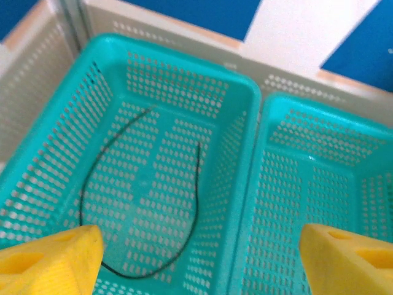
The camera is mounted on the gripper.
**Question:** Estimate the camera's range to point (268, 79). (Unit: centimetres)
**Answer:** 41.8 cm

**Question:** If I drew a straight line from point (186, 95) to point (214, 235), how long would it be in centimetres?
**Answer:** 22.8 cm

**Question:** Estimate how far point (178, 118) lies from point (205, 173) in the physical scene. (Unit: centimetres)
**Answer:** 11.1 cm

